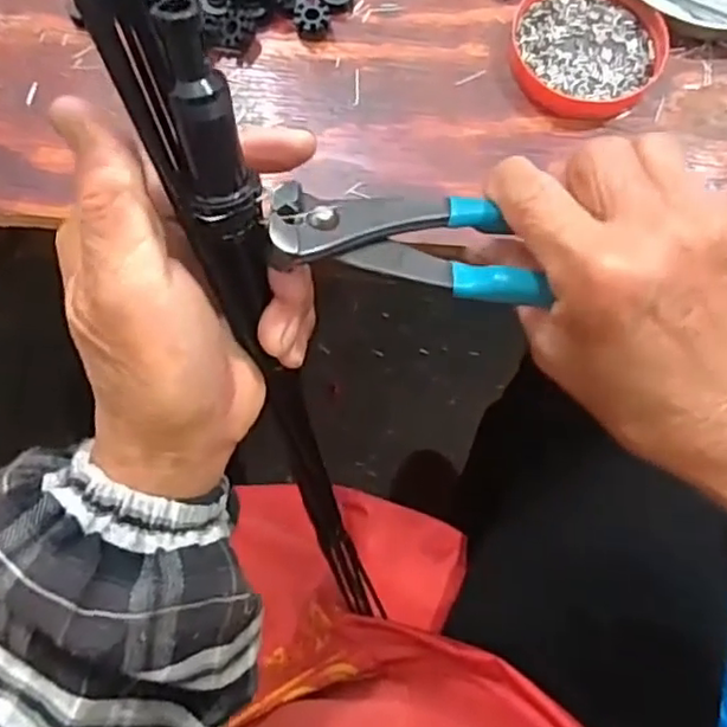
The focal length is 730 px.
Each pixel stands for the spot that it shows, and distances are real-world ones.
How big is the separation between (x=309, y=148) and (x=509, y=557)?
16.47 inches

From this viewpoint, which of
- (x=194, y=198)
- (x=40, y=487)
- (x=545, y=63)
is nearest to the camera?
(x=194, y=198)

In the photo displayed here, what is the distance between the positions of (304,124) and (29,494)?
21.9cm

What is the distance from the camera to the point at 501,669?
1.425 feet

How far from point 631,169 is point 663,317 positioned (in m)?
0.052

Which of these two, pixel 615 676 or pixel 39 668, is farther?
pixel 615 676

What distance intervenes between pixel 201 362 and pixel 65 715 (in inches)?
4.69

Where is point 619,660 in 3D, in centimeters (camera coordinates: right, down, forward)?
(17.7, 19.7, 51.4)

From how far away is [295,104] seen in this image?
1.210ft

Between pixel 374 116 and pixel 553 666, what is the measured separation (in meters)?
0.405

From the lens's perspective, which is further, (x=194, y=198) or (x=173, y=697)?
(x=173, y=697)

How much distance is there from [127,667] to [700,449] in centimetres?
19.1

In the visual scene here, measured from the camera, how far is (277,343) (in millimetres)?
262

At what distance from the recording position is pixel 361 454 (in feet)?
3.677

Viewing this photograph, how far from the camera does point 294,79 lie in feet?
1.227

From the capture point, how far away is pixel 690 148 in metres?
0.358

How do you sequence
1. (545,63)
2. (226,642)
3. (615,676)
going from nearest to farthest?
1. (226,642)
2. (545,63)
3. (615,676)

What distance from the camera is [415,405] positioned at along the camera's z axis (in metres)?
1.101

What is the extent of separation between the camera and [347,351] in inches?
43.92

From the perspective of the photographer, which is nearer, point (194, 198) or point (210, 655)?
point (194, 198)

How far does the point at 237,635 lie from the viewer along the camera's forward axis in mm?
279

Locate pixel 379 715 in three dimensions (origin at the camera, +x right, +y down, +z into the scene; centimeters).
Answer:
(1.0, 16.7, 37.7)

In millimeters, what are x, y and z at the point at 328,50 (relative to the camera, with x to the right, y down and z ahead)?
(-18, -171, 378)
